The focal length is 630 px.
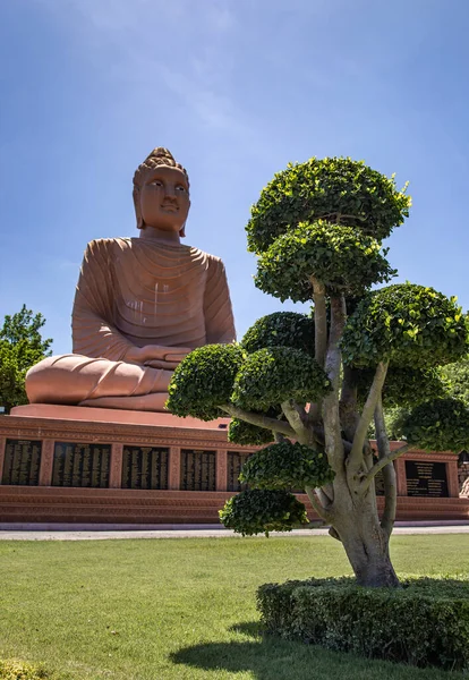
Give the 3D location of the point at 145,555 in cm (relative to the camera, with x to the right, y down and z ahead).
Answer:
(-121, 293, 851)

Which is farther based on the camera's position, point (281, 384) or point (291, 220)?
point (291, 220)

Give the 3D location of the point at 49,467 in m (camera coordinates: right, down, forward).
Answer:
(-3.82, 2.63, 12.93)

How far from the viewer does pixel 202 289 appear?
1827cm

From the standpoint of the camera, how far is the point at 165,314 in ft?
57.6

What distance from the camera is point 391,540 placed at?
431 inches

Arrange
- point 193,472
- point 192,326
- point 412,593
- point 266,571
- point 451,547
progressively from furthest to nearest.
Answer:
point 192,326, point 193,472, point 451,547, point 266,571, point 412,593

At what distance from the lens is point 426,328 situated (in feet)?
15.1

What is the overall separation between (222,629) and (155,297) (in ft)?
43.5

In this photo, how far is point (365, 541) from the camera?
5309 mm

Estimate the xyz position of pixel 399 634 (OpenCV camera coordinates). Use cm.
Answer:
(110, 196, 419)

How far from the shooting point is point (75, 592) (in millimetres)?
6109

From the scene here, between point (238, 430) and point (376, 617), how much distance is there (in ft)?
8.35

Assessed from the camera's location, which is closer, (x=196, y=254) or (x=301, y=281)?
(x=301, y=281)

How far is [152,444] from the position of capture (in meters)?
13.8

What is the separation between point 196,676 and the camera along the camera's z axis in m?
3.81

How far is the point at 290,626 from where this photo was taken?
4.85 metres

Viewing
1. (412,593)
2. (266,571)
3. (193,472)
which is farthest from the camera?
(193,472)

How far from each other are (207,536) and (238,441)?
5.05 m

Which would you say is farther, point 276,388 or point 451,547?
point 451,547

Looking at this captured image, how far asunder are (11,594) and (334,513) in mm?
3145

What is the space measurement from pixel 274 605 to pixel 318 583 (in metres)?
0.49

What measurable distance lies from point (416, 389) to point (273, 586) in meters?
2.25
